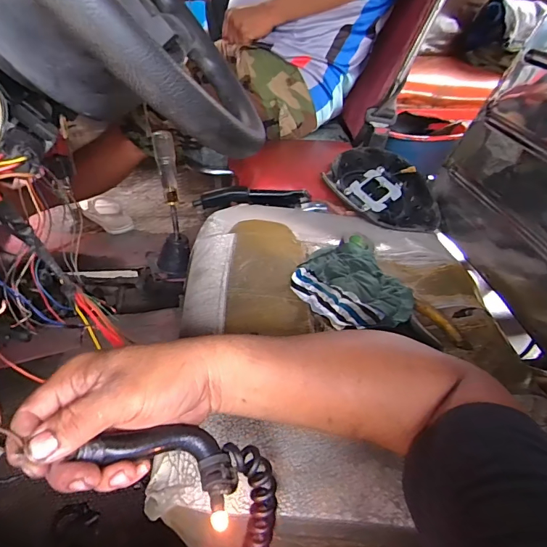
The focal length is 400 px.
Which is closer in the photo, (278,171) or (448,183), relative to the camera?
(448,183)

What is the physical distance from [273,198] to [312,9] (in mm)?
408

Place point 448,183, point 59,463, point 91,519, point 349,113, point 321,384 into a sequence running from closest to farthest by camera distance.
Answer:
1. point 59,463
2. point 321,384
3. point 91,519
4. point 448,183
5. point 349,113

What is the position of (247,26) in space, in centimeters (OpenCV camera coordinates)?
(-5.3, -50.6, 82.8)

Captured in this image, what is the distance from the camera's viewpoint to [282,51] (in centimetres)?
84.1

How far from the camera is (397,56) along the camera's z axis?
2.921 ft

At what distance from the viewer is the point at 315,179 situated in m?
0.79

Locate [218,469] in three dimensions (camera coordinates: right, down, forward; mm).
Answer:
(-41, 144, 297)

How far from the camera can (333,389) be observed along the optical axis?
12.91 inches

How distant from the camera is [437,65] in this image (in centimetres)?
139.2

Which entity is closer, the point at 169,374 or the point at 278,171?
the point at 169,374

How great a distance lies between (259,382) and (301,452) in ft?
0.32

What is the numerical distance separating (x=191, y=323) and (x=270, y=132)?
574 millimetres

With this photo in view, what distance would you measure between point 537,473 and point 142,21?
0.49 m

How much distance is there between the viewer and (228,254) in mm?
580

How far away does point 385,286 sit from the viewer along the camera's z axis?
58.0 centimetres

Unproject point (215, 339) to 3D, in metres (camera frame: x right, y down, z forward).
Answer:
(-0.046, 0.051, 0.316)

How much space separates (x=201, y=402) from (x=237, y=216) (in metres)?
0.42

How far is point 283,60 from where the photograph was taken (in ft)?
2.80

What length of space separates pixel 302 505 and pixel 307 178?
59.3 centimetres

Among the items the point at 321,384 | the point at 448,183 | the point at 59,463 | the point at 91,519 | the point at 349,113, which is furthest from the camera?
the point at 349,113

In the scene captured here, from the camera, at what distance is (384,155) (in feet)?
2.55
